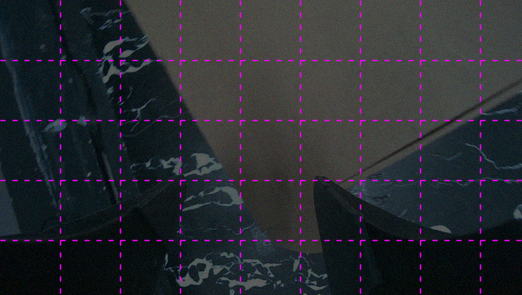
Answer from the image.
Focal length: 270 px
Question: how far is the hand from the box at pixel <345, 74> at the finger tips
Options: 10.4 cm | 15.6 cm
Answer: 10.4 cm

